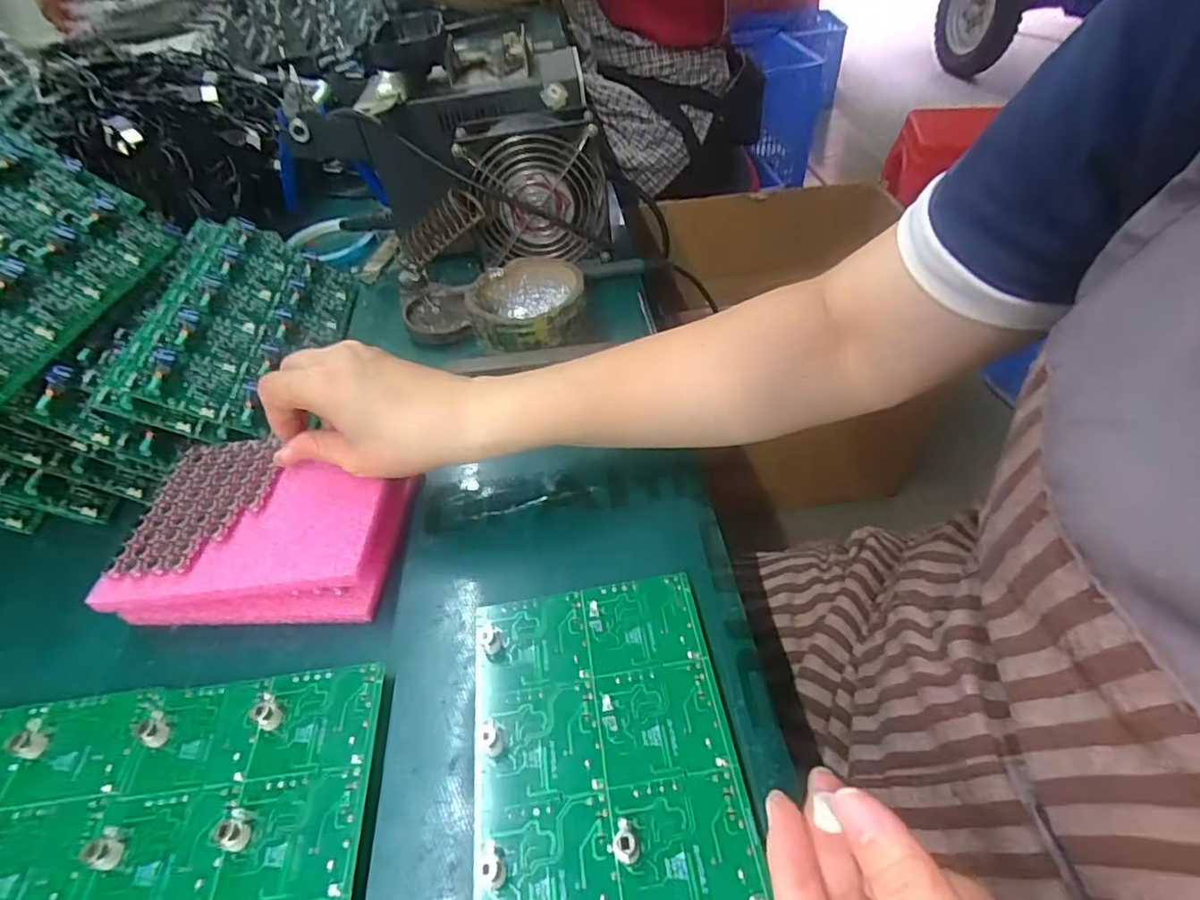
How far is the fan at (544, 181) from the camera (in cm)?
49.8
